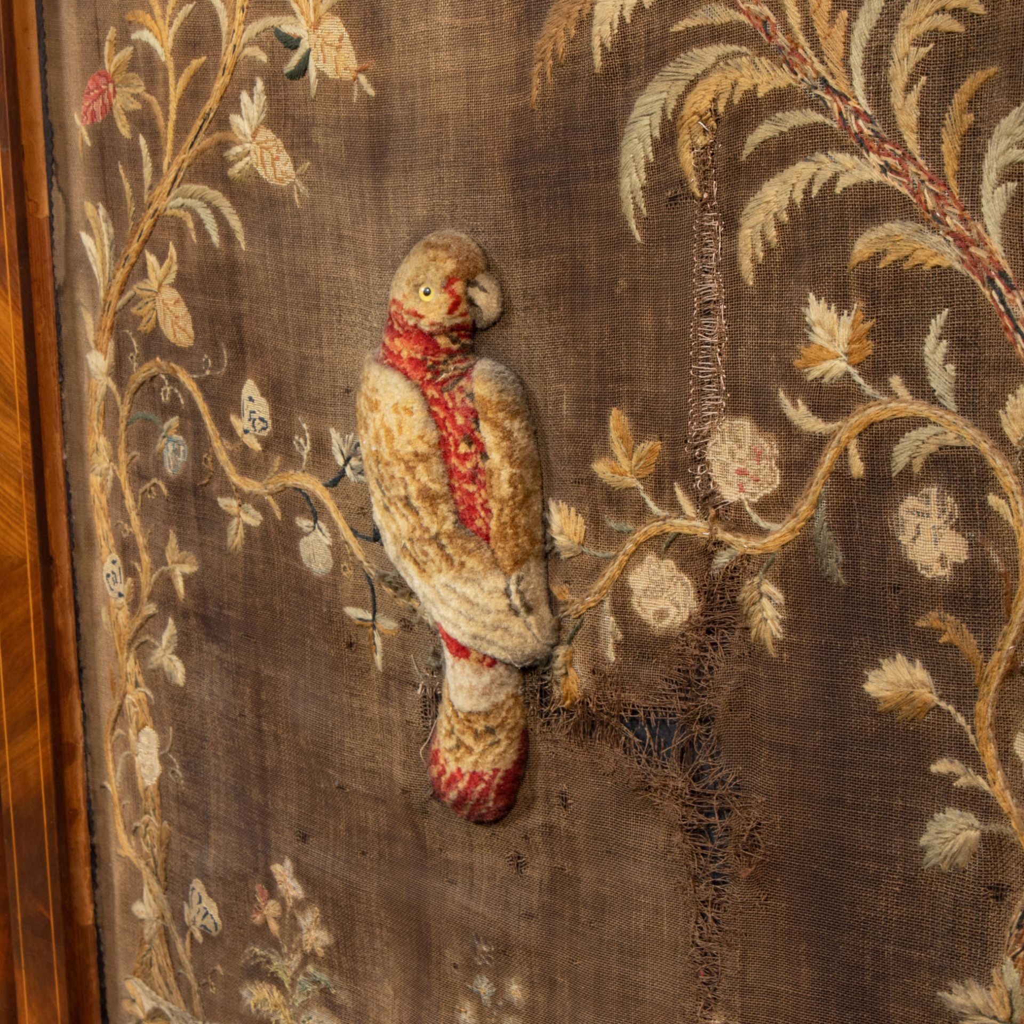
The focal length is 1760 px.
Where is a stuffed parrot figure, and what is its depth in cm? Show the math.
Pixel: (460, 514)
Endpoints: (431, 236), (497, 817)
Size in the image = sqrt((497 - 431)^2 + (817 - 236)^2) = 585 px
True size ≈ 22.5 cm
Depth = focal length * true size / size in the image = 1760 * 22.5 / 585 = 67.7 cm
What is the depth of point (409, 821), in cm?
74.0
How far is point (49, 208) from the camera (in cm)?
84.2
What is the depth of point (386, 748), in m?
0.743
